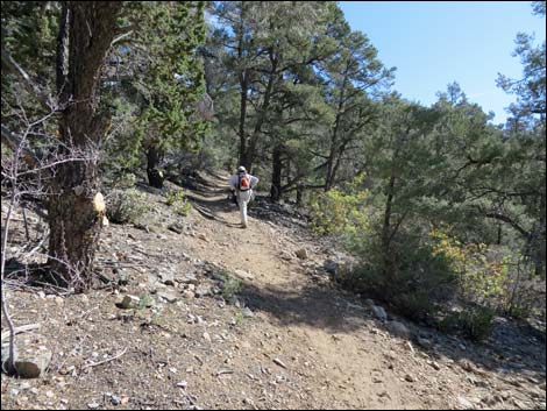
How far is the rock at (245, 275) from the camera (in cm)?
710.5
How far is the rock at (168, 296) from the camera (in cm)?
485.2
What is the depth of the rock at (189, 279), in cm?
558.6
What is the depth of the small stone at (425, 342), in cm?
603.1
